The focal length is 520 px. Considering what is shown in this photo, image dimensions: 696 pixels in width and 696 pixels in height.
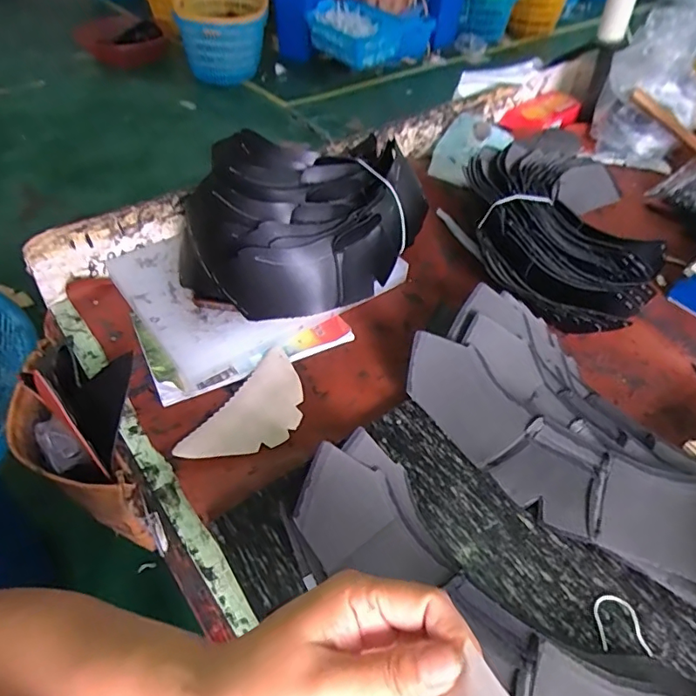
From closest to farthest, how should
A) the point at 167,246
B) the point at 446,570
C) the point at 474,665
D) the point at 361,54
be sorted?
1. the point at 474,665
2. the point at 446,570
3. the point at 167,246
4. the point at 361,54

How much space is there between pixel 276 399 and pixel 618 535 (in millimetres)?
309

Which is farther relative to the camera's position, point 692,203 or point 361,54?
point 361,54

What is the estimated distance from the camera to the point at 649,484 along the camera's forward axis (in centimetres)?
40.1

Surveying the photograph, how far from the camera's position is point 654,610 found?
38.3cm

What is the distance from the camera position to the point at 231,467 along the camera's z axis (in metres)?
0.451

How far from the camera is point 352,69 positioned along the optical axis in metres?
2.528

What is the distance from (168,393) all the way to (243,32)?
97.54 inches

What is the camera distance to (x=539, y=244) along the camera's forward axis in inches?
22.25

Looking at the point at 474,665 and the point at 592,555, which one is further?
the point at 592,555

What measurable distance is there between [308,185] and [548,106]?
577 mm

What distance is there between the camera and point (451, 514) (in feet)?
1.405

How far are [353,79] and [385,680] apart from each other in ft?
9.244

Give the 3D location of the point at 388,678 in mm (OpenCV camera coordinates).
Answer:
(17, 135, 211)

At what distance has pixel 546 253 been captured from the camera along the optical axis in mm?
561

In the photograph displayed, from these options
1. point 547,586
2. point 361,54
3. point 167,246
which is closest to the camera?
point 547,586

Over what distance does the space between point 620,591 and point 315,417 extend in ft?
0.942

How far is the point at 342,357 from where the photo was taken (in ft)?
1.837

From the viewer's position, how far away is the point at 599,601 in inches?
15.19

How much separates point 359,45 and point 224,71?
0.662m

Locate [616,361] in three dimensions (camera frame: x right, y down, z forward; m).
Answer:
(0.294, 0.015, 0.568)

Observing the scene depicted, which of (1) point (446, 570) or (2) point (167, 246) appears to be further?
(2) point (167, 246)

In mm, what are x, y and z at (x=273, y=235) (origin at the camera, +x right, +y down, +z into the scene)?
(-73, -109, 504)
